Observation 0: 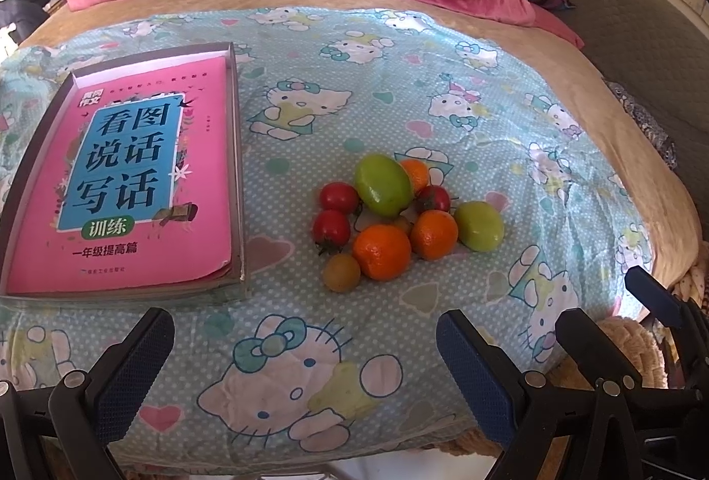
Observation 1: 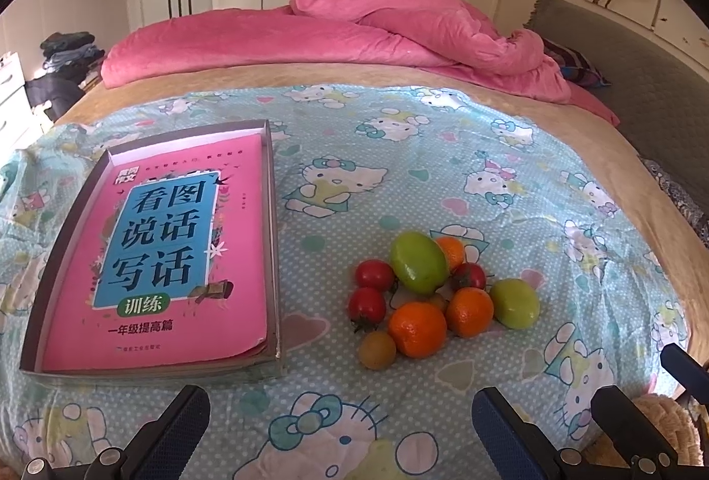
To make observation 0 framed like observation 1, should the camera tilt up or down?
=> up
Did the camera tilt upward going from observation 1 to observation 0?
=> no
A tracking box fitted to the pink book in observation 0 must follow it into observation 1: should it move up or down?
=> down
